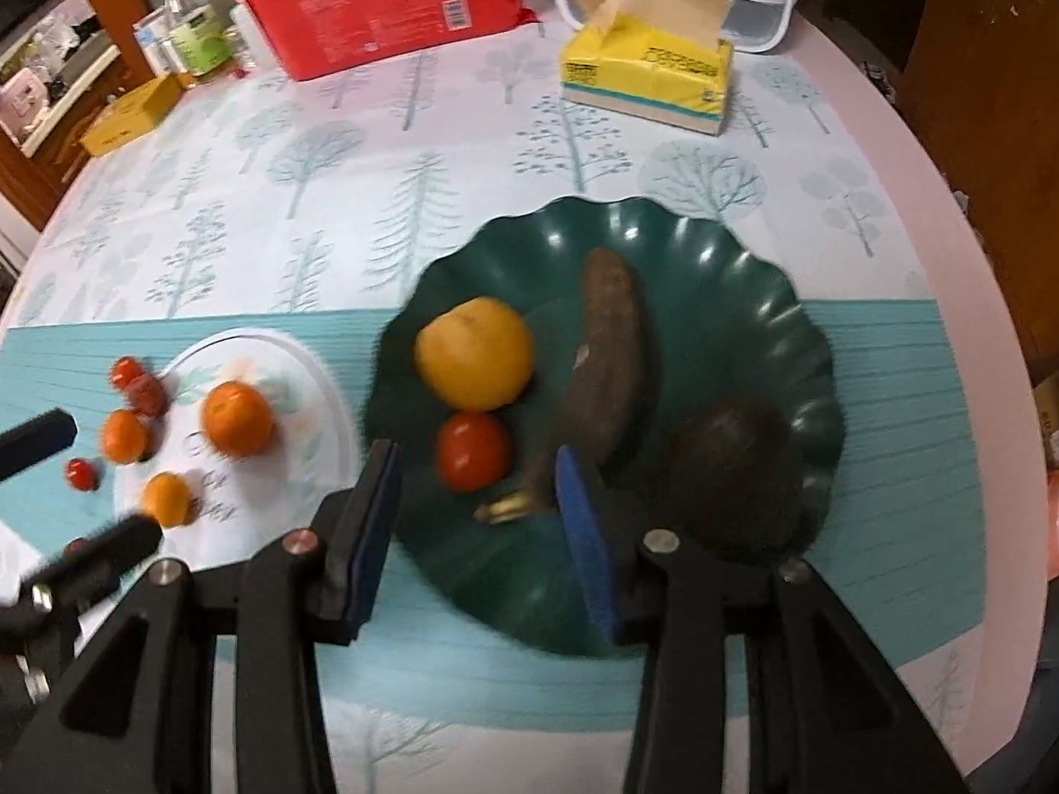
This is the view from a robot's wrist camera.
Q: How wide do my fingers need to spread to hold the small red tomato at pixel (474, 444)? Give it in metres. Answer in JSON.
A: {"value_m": 0.034}
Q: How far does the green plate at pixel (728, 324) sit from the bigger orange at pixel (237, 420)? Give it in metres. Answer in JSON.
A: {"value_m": 0.269}
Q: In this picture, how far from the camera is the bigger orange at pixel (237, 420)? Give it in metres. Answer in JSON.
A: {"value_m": 0.225}
